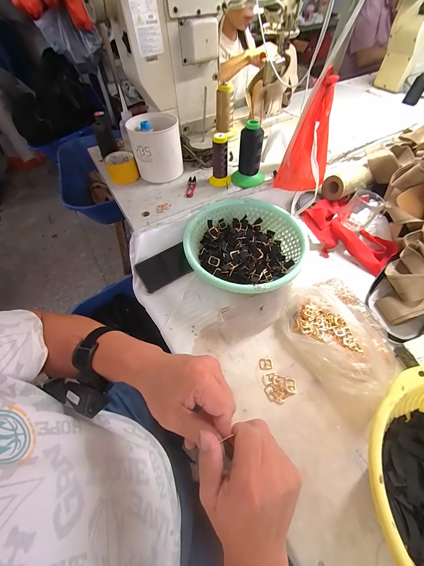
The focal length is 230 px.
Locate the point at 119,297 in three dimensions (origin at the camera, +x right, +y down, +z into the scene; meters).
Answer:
(-0.505, 0.081, 1.248)

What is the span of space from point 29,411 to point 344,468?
431 mm

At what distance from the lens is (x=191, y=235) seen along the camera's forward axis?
53.7 centimetres

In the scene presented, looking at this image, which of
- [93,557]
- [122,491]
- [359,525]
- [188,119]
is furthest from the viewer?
[188,119]

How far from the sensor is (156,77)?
0.615 metres

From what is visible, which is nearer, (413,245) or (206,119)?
(413,245)

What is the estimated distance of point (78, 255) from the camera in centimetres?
164.7

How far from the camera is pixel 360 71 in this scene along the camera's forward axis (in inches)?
57.39

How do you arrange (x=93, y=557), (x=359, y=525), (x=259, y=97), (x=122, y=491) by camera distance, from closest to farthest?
1. (x=93, y=557)
2. (x=122, y=491)
3. (x=359, y=525)
4. (x=259, y=97)

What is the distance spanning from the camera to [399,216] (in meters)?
0.524

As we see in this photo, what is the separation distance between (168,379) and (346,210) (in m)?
0.631

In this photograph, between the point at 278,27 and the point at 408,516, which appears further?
the point at 278,27

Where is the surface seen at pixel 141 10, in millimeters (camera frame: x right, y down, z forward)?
(-149, -573, 479)

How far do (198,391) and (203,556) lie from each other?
0.321 m

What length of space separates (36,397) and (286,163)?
636 millimetres

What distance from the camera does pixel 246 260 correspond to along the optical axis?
48.2cm

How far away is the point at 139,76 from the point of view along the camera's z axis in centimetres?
63.3

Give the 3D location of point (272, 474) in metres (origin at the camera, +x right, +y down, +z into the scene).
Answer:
(0.052, 0.163, 0.194)

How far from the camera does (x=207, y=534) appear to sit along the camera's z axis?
35.1cm

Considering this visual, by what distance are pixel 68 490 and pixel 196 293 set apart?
0.375m

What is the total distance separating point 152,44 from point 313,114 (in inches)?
16.25

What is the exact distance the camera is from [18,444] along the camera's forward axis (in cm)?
20.7

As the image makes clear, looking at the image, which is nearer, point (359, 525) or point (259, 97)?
point (359, 525)
